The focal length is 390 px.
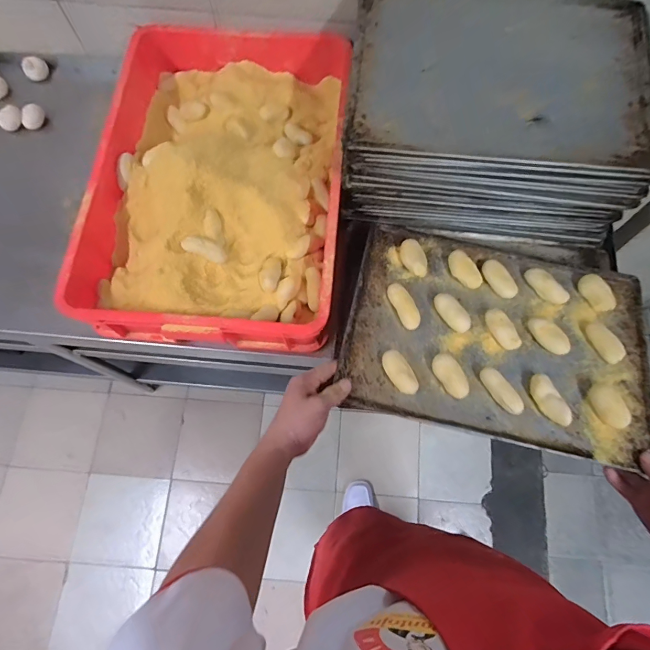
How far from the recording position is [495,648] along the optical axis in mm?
194

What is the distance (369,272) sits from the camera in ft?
2.125

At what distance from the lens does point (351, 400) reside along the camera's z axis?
534mm

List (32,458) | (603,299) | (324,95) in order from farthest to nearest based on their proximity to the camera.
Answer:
(32,458) > (324,95) > (603,299)

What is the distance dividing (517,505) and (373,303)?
1.190 meters

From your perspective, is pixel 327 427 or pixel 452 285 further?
pixel 327 427

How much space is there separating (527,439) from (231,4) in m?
1.037

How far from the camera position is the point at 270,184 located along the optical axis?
2.360 ft

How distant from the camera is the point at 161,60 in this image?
2.959ft

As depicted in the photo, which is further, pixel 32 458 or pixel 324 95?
pixel 32 458

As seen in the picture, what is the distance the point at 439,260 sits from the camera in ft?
2.183

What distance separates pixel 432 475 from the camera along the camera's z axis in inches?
54.49

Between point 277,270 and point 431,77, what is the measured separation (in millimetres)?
401

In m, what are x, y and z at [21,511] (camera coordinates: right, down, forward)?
(-1.116, 0.697, 1.409)

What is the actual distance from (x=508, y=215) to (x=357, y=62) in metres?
0.352

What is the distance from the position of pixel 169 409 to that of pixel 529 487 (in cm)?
139.2

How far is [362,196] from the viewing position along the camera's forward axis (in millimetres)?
695

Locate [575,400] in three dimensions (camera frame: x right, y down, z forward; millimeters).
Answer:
(372, 114, 553)

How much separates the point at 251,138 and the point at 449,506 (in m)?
1.302

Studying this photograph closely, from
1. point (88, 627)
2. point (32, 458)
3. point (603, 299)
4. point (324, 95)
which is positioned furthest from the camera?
point (32, 458)

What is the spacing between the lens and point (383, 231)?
684 millimetres

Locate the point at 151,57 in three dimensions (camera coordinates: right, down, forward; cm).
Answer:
(-35.3, -54.0, 88.7)

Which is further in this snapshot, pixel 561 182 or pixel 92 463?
pixel 92 463
